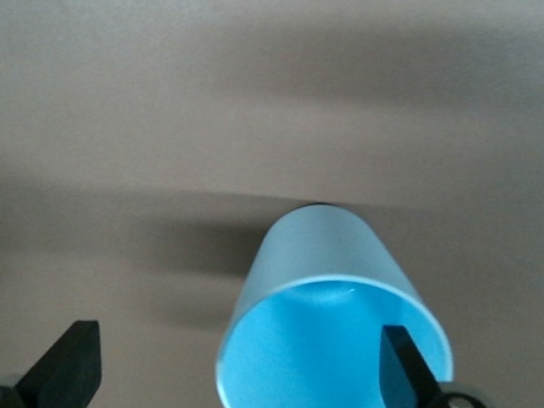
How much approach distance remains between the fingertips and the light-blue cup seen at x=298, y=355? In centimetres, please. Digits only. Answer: 4.2
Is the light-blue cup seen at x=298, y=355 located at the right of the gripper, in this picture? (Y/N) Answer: Y
